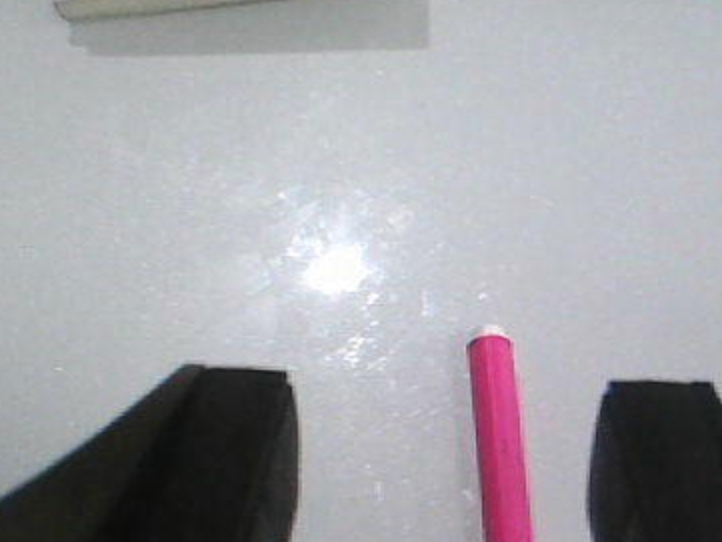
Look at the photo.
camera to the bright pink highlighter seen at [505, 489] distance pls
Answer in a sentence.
The camera is 316 mm from the bright pink highlighter seen at [505, 489].
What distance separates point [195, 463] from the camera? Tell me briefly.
Somewhere near 100 mm.
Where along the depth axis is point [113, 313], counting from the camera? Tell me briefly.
378 mm from the camera.
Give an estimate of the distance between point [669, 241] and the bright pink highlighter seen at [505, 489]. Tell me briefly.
Roughly 116 mm in a straight line.
